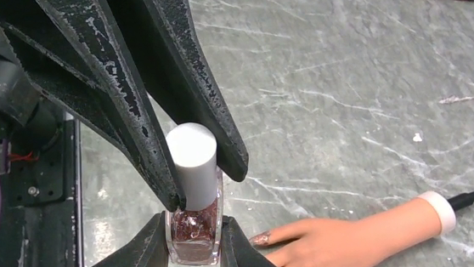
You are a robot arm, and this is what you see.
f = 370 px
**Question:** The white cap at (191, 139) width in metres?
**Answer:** ~0.012 m.

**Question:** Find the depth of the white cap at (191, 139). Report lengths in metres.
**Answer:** ~0.107 m.

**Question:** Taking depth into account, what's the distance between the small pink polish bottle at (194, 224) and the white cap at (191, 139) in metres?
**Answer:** ~0.033 m.

